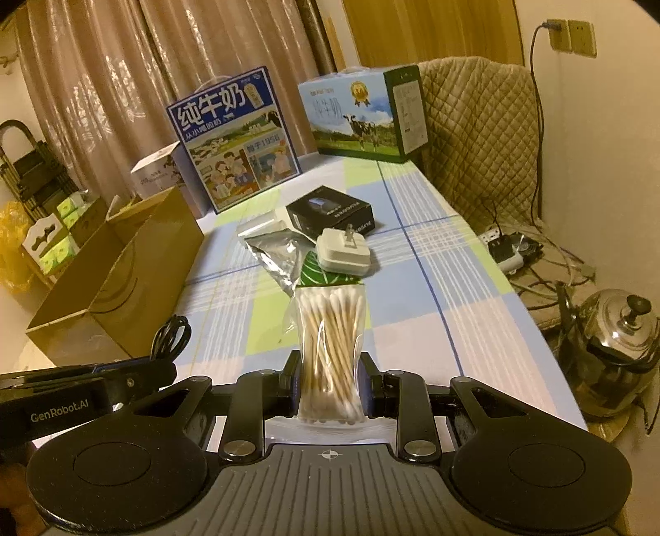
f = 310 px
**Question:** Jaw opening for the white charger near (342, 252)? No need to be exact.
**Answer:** 7 cm

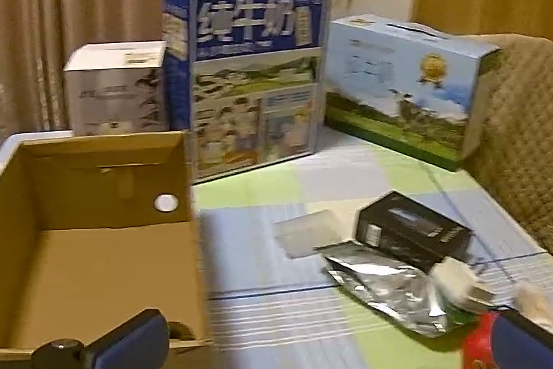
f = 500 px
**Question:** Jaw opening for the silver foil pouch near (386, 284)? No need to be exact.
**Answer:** 6 cm

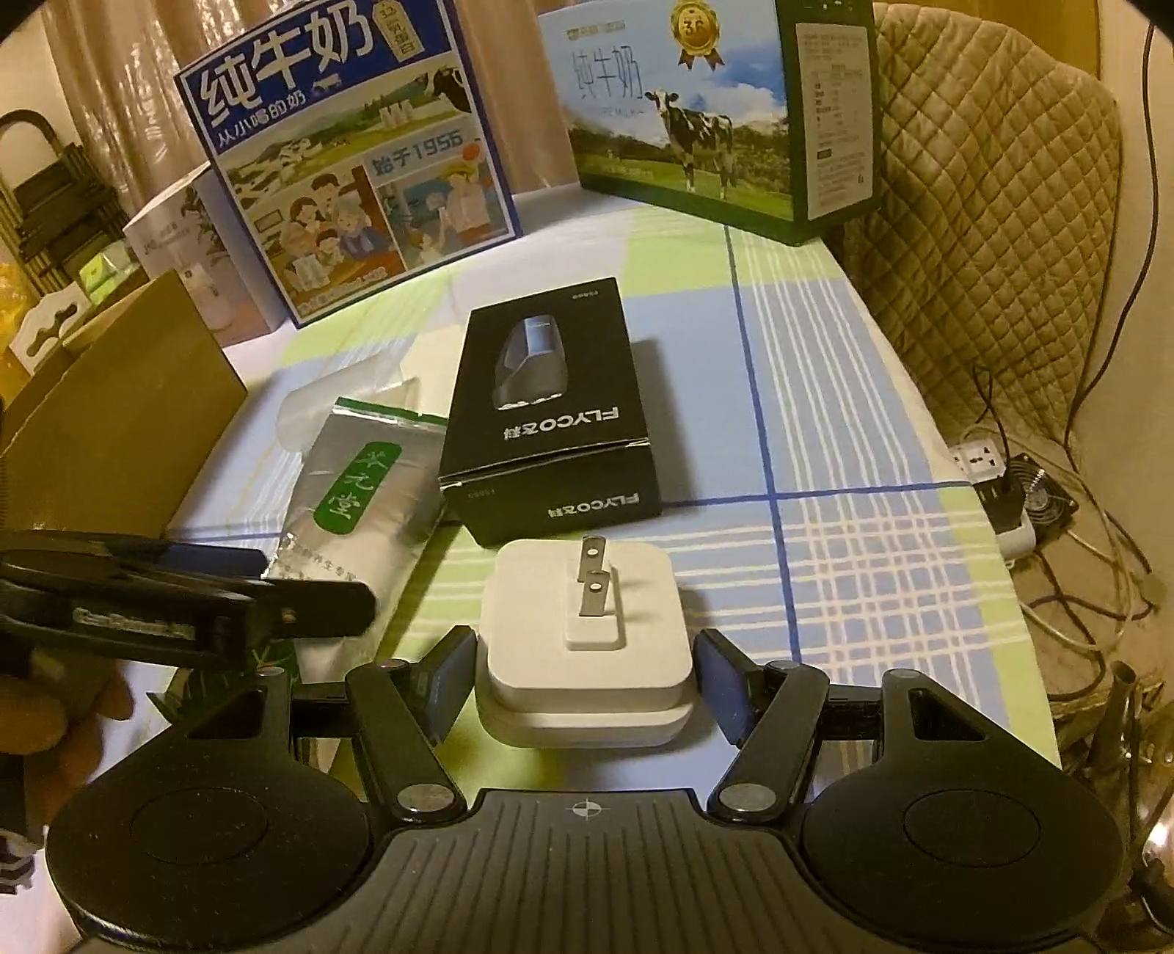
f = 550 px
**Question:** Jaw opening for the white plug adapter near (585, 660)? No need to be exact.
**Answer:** 5 cm

